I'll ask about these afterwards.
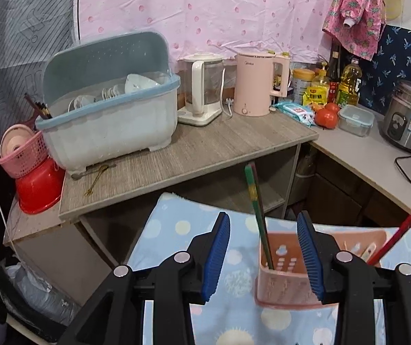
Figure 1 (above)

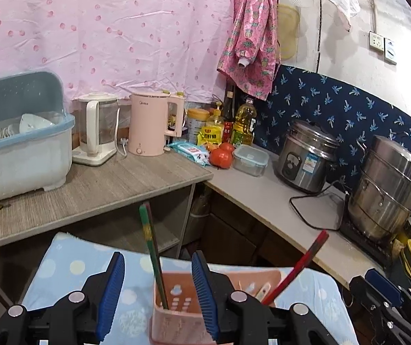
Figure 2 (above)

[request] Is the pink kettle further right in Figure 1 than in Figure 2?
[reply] yes
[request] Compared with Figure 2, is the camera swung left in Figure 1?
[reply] yes
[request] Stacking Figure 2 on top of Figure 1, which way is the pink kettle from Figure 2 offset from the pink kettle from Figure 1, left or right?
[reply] left
